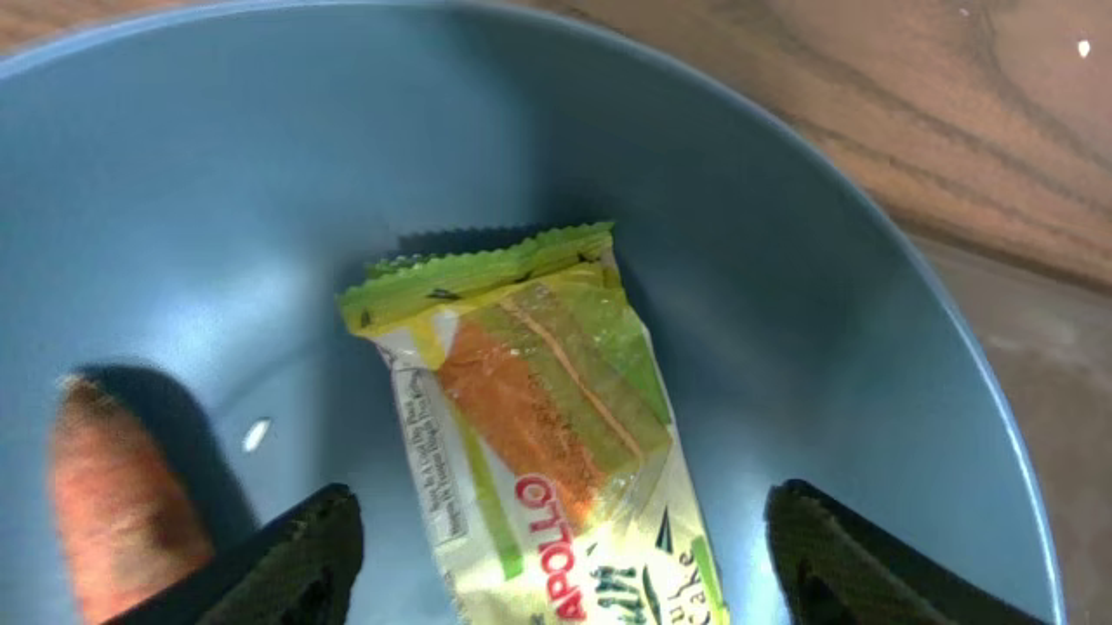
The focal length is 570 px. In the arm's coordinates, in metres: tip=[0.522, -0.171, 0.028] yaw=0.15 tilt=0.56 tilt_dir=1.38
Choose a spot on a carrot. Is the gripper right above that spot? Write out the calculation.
Carrot: at (136, 544)
Going straight down, the gripper lands at: (527, 476)
Offset right in the image ≈ -0.073 m
Offset up in the image ≈ -0.008 m
Image right, in the arm's axes = (cos(yaw), sin(yaw)) = (cos(0.15), sin(0.15)) = (0.989, 0.149)
Image up, in the arm's axes = (-sin(yaw), cos(yaw)) = (-0.149, 0.989)
Move = offset right * image right + offset up * image up = -0.073 * (0.989, 0.149) + (-0.008) * (-0.149, 0.989) = (-0.071, -0.019) m
New position = tip + move = (0.522, -0.171) + (-0.071, -0.019) = (0.451, -0.190) m
Distance to move = sqrt((-0.071)^2 + (-0.019)^2) = 0.073 m
Lined up (within 0.02 m)? 0.073 >= 0.02, so no
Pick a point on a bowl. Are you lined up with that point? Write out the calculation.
Bowl: at (252, 146)
Going straight down, the gripper lands at: (527, 476)
Offset right in the image ≈ -0.051 m
Offset up in the image ≈ 0.059 m
Image right, in the arm's axes = (cos(yaw), sin(yaw)) = (cos(0.15), sin(0.15)) = (0.989, 0.149)
Image up, in the arm's axes = (-sin(yaw), cos(yaw)) = (-0.149, 0.989)
Move = offset right * image right + offset up * image up = -0.051 * (0.989, 0.149) + 0.059 * (-0.149, 0.989) = (-0.059, 0.051) m
New position = tip + move = (0.522, -0.171) + (-0.059, 0.051) = (0.463, -0.120) m
Distance to move = sqrt((-0.059)^2 + 0.051^2) = 0.078 m
Lined up (within 0.02 m)? 0.078 >= 0.02, so no
